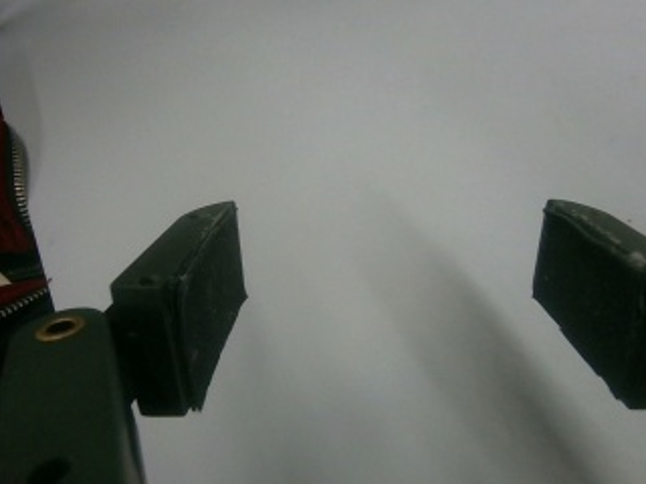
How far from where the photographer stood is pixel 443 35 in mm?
189

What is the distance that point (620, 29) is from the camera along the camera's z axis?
16.2cm

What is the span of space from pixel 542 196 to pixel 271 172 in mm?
105

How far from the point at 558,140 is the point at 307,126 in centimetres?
9.9

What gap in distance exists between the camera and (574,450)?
0.357ft

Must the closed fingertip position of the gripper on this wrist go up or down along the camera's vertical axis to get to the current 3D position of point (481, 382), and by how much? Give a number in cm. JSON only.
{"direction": "down", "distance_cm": 3.4}

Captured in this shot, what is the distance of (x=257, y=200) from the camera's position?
7.08 inches

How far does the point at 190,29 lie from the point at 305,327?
0.620ft

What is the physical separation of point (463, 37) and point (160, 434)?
19.3cm

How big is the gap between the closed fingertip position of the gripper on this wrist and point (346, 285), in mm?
42

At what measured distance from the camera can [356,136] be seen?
0.586 feet

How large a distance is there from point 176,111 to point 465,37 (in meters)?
0.14

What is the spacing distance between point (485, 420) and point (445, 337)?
0.03 metres

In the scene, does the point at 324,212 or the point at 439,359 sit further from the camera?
the point at 324,212

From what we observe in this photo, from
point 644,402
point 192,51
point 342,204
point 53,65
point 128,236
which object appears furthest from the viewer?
point 53,65

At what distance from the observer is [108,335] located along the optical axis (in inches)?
2.77

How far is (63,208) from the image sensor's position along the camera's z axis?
21.4 cm

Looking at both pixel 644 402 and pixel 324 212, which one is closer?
pixel 644 402

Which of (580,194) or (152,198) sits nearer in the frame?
(580,194)

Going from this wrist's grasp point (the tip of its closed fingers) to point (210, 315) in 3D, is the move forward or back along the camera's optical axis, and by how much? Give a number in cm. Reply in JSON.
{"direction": "back", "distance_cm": 2.4}

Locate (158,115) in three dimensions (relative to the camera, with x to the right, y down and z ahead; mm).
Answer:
(-80, -62, 223)

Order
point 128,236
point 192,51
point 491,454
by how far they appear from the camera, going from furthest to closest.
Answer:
point 192,51, point 128,236, point 491,454

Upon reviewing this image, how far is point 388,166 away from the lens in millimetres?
167

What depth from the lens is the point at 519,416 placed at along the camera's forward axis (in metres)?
0.12

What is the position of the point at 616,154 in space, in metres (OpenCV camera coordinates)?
(0.100, -0.030, 0.141)

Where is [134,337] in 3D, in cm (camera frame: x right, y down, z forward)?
(-3.0, 1.6, 7.4)

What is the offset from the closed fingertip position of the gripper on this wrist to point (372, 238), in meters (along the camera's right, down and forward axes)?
(0.000, -0.008, 0.045)
